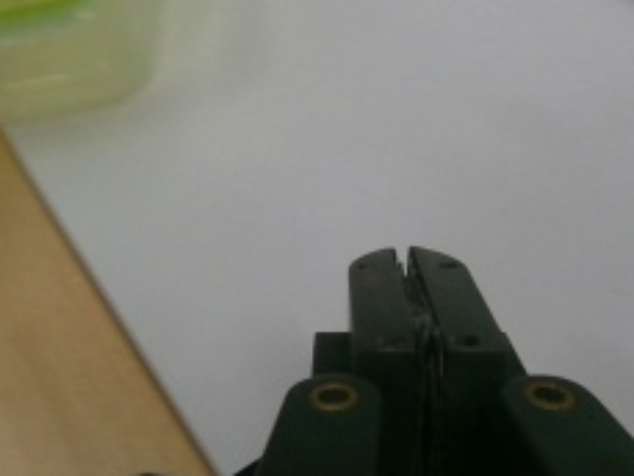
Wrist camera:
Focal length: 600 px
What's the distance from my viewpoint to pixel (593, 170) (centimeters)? 17.8 cm
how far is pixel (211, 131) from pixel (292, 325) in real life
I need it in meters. 0.084 m
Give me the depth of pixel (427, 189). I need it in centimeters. 18.7 cm
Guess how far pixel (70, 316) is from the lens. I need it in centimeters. 19.1 cm
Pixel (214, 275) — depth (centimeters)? 18.7 cm
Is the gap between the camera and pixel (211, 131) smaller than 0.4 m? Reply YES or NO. YES
